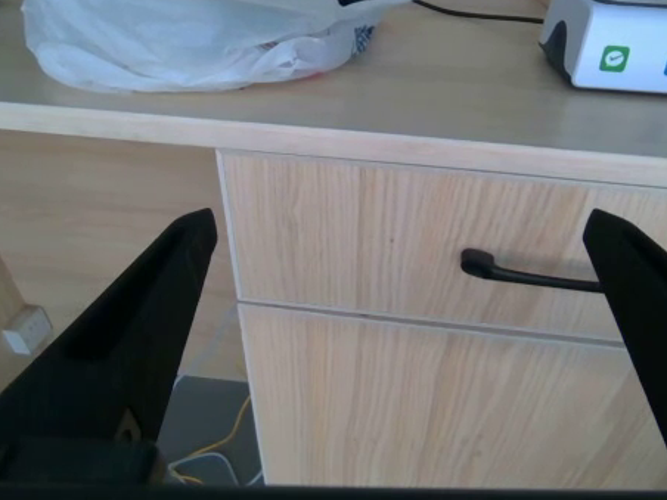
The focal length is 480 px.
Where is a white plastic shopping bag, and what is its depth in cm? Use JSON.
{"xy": [130, 28], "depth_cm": 27.9}
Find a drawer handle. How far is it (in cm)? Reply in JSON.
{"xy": [478, 264], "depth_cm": 32.3}
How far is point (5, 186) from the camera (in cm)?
93.1
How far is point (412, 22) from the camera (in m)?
0.444
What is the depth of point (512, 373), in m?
0.405
